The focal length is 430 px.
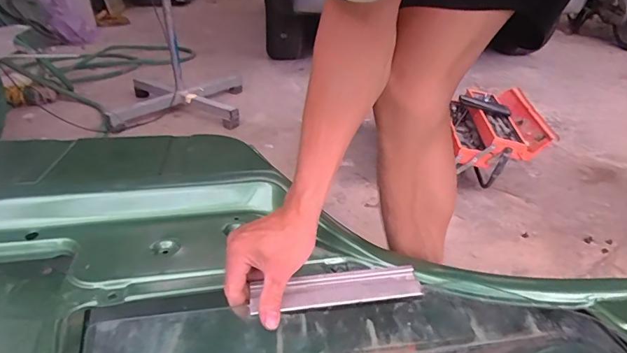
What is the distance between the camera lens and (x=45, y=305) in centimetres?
64.4

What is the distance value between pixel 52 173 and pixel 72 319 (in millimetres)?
309

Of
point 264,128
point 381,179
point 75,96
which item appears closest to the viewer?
point 381,179

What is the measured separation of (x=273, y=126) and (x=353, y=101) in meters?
1.329

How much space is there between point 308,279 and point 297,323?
0.064 metres

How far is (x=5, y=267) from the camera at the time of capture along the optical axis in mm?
642

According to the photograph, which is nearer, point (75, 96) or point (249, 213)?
point (249, 213)

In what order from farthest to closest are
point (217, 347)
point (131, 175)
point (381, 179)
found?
1. point (131, 175)
2. point (381, 179)
3. point (217, 347)

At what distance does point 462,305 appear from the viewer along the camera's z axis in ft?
1.639

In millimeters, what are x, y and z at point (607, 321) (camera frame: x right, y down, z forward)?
(339, 168, 488)

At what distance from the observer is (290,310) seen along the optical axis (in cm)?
49.0

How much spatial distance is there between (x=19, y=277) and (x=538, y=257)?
3.397 feet

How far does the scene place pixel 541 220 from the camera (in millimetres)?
1172

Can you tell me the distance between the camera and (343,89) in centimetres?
49.2

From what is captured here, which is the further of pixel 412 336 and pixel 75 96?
pixel 75 96

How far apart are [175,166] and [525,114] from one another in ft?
3.762

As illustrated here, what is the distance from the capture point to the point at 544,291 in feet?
1.741

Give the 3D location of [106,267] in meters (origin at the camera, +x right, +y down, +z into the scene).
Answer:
(-0.262, 0.115, 0.570)

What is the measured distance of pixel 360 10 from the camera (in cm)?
48.7

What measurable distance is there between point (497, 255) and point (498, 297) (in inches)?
22.79

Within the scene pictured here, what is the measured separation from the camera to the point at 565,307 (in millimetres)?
511

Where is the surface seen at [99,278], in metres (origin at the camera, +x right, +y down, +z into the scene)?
(-0.262, 0.125, 0.555)

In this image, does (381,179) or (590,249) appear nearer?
(381,179)
